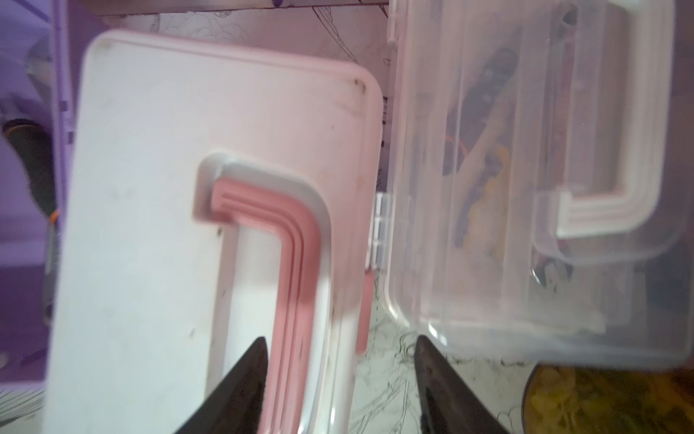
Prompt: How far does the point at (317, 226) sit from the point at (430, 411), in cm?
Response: 7.6 cm

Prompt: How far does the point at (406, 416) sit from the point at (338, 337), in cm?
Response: 20.0 cm

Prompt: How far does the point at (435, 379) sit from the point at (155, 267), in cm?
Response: 11.8 cm

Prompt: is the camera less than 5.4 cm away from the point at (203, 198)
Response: nope

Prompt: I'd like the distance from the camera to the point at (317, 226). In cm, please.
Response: 11.3 cm

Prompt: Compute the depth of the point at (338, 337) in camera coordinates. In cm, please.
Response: 11.1 cm

